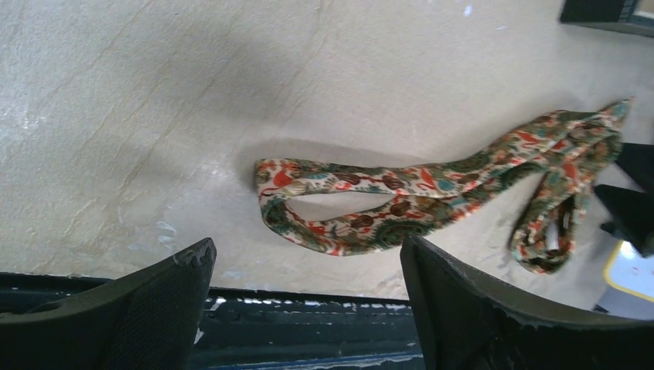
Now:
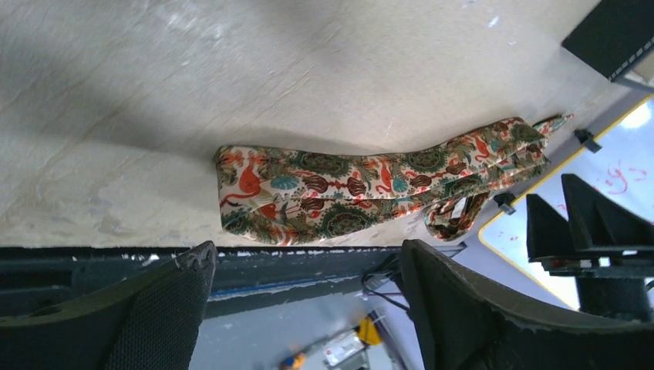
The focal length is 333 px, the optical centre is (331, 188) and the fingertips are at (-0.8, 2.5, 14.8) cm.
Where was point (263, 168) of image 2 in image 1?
[296, 173]
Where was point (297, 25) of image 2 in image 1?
[289, 39]
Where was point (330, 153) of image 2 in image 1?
[364, 166]
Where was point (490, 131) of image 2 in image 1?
[532, 124]
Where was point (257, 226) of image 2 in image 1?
[303, 232]
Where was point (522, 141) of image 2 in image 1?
[571, 120]
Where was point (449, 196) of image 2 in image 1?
[509, 190]
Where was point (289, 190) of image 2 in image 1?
[319, 179]
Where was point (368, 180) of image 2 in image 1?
[407, 180]
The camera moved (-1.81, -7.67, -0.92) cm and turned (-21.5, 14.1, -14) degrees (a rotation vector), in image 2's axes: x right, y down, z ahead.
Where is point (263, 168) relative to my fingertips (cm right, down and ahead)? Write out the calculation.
Match in image 1: (296, 173)
Lens distortion: small
Corrected for the turn = (296, 173) rotated by (21.5, -14.1, 14) degrees = (223, 14)
Parallax in y = 14 - 168 = -154 px
Pixels from centre = 14 - 188 = -174 px
Depth = (focal length * move down - pixels from centre * move ahead) / parallax = (333 * (-7.67) - (-174) * (-0.92)) / (-154) = (-2554.11 - 160.08) / (-154) = -2714.19 / (-154) = 17.6 cm
Right of the camera = (x - centre x) * depth / focal length = (263 - 331) * 17.6 / 333 = -3.6 cm
Down from the camera = (y - centre y) * depth / focal length = (168 - 188) * 17.6 / 333 = -1.1 cm
Offset = (right, down, depth) - fingertips = (-3.6, -1.1, 17.6) - (-0.8, 2.5, 14.8) = (-2.8, -3.6, 2.8) cm
If I closed now, would that point be between the fingertips? no
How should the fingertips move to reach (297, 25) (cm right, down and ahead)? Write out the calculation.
Match in image 1: (289, 39)
Lens distortion: small
Corrected for the turn = (289, 39) rotated by (21.5, -14.1, 14) degrees = (245, -190)
Parallax in y = -190 - 25 = -215 px
Pixels from centre = -190 - 188 = -378 px
Depth = (focal length * move down - pixels from centre * move ahead) / parallax = (333 * (-7.67) - (-378) * (-0.92)) / (-215) = (-2554.11 - 347.76) / (-215) = -2901.87 / (-215) = 13.5 cm
Right of the camera = (x - centre x) * depth / focal length = (297 - 331) * 13.5 / 333 = -1.4 cm
Down from the camera = (y - centre y) * depth / focal length = (25 - 188) * 13.5 / 333 = -6.6 cm
Offset = (right, down, depth) - fingertips = (-1.4, -6.6, 13.5) - (-0.8, 2.5, 14.8) = (-0.6, -9.1, -1.3) cm
If I closed now, would that point be between the fingertips? no
